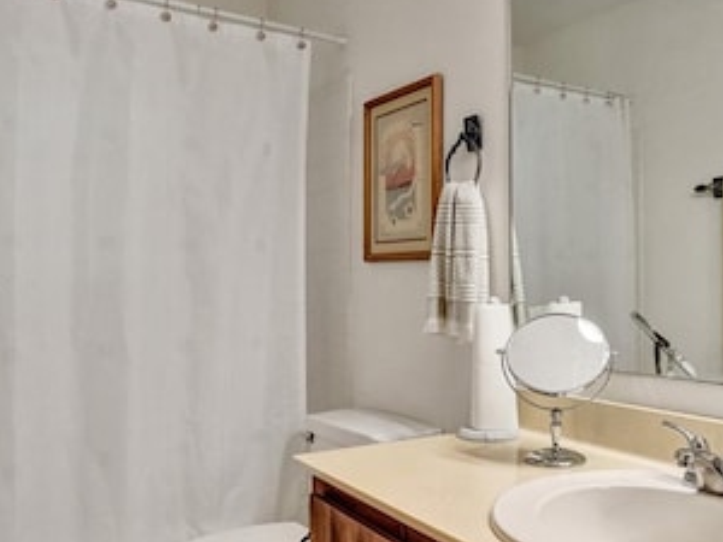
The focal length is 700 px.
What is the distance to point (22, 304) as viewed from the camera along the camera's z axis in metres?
2.08

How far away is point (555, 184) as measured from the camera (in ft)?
5.22

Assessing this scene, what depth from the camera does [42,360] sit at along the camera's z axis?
2096 mm

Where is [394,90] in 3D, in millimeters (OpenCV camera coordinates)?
(112, -553, 2181)

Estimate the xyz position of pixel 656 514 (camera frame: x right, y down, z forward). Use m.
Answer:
(0.49, 0.40, 1.10)

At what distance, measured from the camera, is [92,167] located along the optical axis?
217cm

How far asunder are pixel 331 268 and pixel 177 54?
869 mm

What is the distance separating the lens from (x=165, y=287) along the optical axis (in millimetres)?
2237

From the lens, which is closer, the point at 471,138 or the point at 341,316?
the point at 471,138

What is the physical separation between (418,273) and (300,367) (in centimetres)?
56

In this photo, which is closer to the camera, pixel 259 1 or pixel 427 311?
pixel 427 311

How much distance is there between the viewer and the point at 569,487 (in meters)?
1.14

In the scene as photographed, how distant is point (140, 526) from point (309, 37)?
5.38 feet

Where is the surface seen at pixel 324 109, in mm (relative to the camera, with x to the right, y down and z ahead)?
(-122, -598, 2676)

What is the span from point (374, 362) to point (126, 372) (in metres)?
0.74

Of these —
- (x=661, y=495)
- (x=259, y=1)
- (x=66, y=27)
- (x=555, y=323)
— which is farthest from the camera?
(x=259, y=1)

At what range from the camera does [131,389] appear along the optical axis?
7.16ft

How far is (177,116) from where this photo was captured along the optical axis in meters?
2.27

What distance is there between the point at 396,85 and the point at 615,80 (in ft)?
2.89

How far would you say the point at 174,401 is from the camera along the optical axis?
2.24m

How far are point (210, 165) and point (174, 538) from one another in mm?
1159

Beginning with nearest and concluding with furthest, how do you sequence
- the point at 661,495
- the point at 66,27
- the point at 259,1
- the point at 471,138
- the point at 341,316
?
the point at 661,495 → the point at 471,138 → the point at 66,27 → the point at 341,316 → the point at 259,1

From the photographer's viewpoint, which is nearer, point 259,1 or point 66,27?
point 66,27
